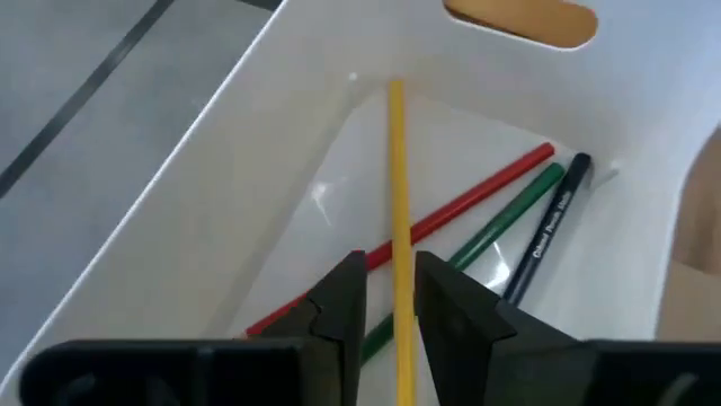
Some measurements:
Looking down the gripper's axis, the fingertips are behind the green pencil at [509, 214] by 5.4 centimetres.
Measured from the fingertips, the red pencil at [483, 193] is 7.6 centimetres away.
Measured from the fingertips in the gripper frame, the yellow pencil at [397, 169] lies 0.6 centimetres to the right, 1.2 centimetres up and 7.3 centimetres forward.
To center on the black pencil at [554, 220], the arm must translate right.
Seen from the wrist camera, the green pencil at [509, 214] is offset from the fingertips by 5.5 centimetres to the right.
